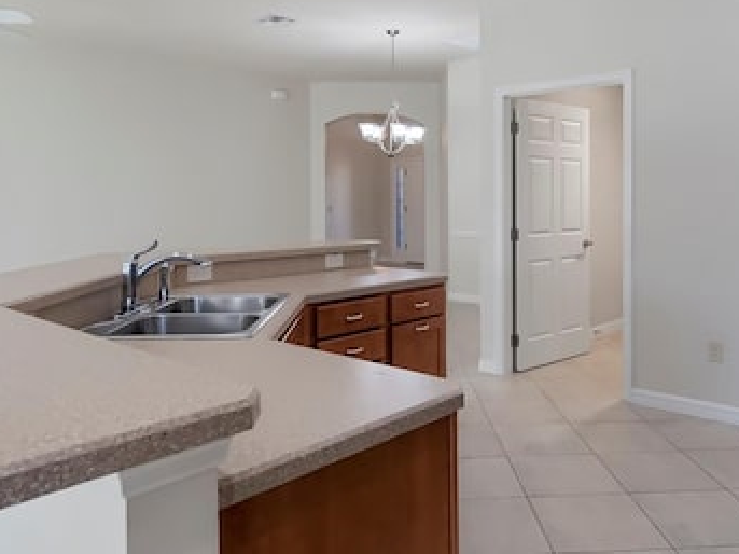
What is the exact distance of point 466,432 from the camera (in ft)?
11.9

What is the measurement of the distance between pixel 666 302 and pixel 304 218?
5.81 m

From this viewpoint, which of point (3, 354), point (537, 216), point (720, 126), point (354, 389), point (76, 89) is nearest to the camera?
point (3, 354)

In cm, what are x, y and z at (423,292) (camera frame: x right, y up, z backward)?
(28, -7, -352)

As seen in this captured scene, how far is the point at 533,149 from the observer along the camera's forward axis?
4.69 m

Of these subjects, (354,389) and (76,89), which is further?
(76,89)

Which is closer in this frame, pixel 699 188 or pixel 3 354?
pixel 3 354

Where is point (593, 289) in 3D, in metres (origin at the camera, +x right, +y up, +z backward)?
(1.99, -0.11, -5.94)

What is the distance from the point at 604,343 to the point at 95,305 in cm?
435

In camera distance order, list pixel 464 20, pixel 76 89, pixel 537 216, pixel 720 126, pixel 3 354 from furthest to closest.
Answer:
pixel 76 89, pixel 464 20, pixel 537 216, pixel 720 126, pixel 3 354

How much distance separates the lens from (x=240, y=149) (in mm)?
8370

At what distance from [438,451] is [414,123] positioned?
792 cm

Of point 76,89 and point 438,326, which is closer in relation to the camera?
point 438,326

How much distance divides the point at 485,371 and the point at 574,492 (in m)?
1.99

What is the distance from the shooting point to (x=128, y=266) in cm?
264

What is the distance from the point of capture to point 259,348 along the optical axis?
1.91m

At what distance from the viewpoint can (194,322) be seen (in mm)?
2733

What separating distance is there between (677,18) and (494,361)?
2487mm

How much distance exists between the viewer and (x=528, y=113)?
15.2ft

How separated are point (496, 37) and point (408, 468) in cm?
386

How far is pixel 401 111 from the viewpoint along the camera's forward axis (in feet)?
29.1

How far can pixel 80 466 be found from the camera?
651mm

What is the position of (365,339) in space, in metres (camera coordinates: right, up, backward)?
(-0.01, -0.28, -3.18)
